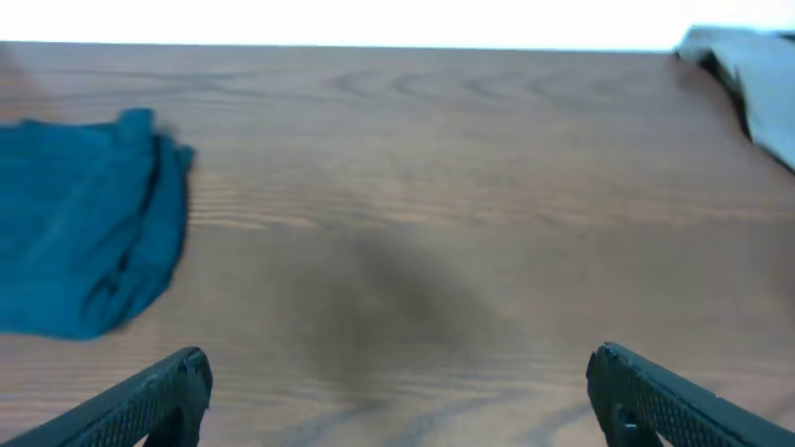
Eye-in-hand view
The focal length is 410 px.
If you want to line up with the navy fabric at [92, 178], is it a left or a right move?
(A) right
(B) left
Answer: B
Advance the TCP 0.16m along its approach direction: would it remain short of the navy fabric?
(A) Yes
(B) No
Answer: A
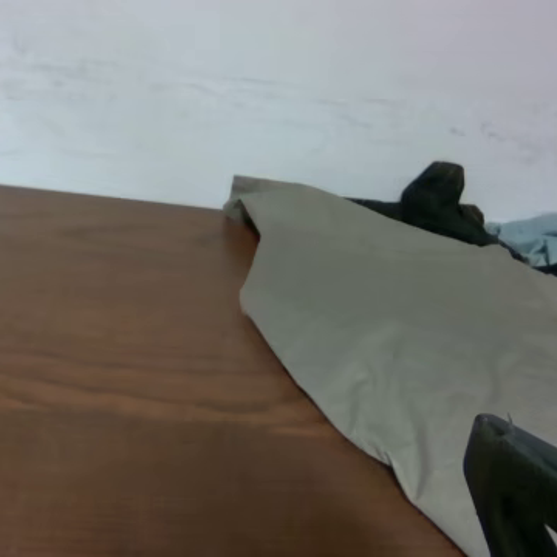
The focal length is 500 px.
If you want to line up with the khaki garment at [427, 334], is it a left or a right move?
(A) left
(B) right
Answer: B
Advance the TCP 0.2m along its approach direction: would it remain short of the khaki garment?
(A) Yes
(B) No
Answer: A
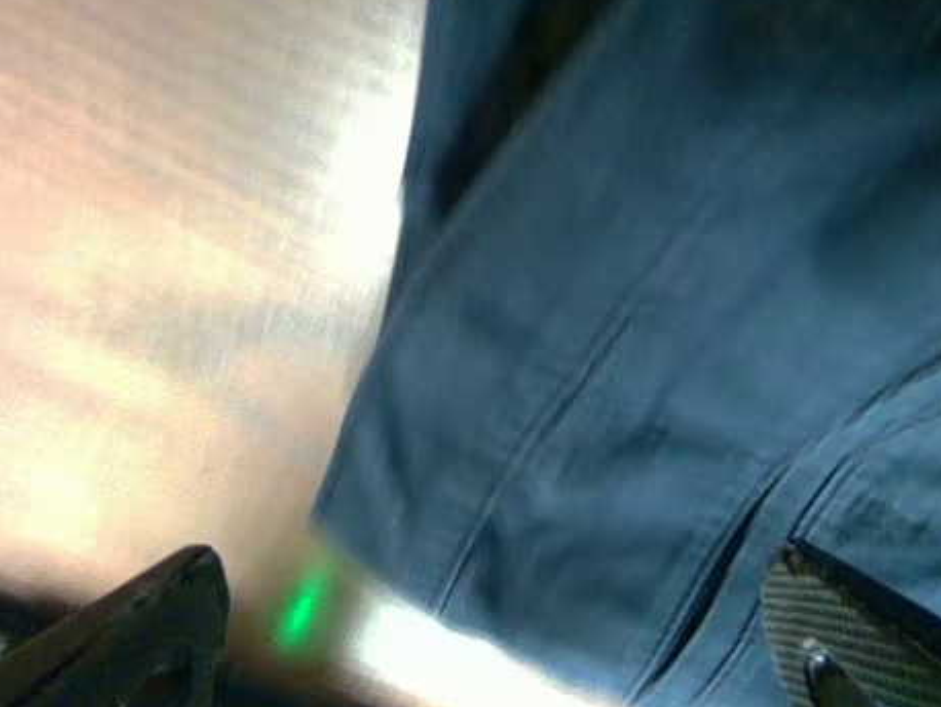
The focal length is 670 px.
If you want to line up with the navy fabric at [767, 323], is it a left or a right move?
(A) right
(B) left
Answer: A
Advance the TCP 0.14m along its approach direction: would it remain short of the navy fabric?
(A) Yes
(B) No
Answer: B
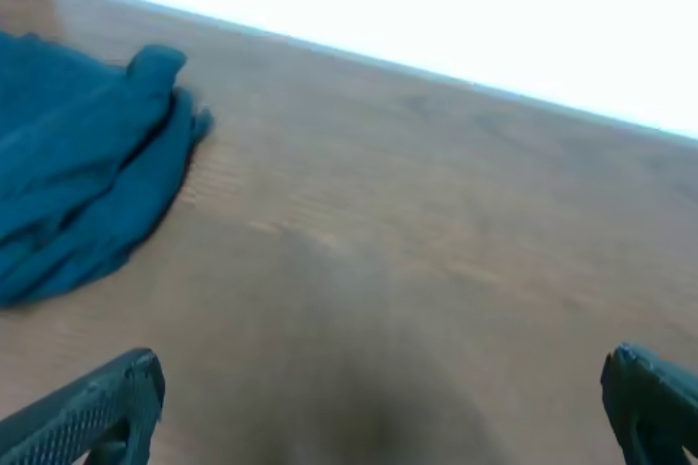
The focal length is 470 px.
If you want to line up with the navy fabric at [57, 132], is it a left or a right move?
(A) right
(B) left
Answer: B
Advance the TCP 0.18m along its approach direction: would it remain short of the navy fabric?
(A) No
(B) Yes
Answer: B
